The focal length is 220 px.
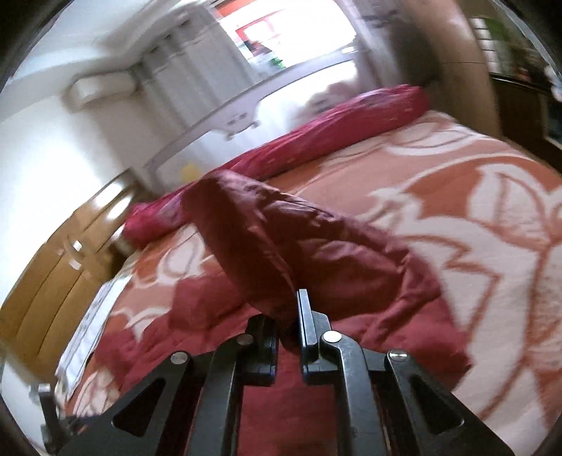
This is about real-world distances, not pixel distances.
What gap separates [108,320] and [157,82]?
2311mm

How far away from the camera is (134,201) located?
146.5cm

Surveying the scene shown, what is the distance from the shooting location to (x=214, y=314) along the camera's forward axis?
0.36 m

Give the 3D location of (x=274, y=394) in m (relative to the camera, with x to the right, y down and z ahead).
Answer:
(-0.013, 0.175, 0.201)

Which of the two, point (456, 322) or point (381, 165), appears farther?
point (381, 165)

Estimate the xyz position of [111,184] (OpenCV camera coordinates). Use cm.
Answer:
(-141.9, -46.1, 130.1)

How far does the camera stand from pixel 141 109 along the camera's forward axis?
5.583 ft

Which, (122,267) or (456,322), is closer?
(456,322)

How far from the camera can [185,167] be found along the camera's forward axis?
153.5cm

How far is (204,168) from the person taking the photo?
5.035 feet

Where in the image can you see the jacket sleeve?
(281,246)

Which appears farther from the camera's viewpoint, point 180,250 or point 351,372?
point 180,250

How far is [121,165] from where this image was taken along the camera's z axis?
142.6 centimetres

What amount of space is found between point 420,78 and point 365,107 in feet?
4.22

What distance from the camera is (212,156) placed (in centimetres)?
146.9

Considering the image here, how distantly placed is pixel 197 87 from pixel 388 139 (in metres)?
1.99

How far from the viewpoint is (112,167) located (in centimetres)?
134.6

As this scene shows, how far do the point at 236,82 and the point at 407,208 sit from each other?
6.630 feet
